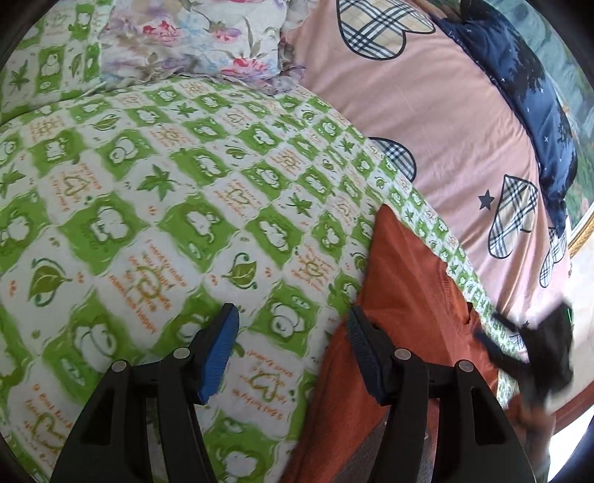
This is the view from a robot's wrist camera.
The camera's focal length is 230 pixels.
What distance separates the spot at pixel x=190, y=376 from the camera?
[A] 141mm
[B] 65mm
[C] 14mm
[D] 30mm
B

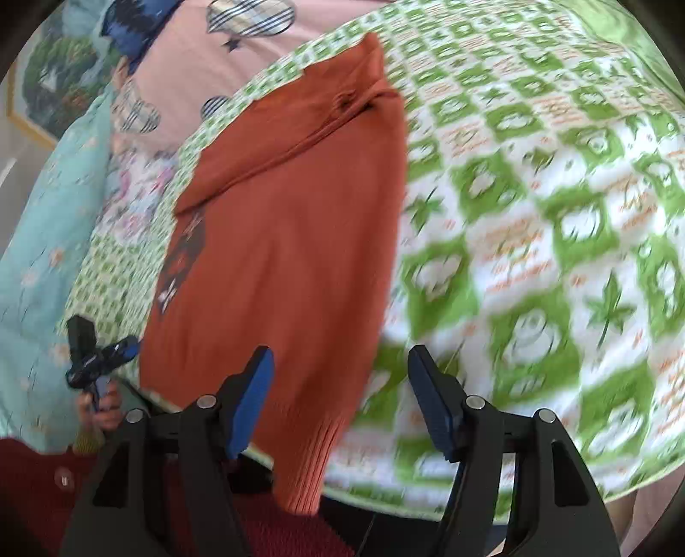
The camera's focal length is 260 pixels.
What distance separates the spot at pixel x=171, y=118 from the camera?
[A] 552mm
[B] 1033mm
A

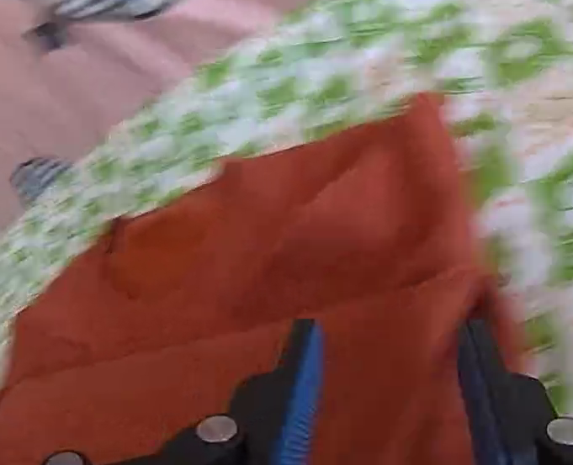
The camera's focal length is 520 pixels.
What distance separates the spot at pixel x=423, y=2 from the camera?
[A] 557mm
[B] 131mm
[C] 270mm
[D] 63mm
C

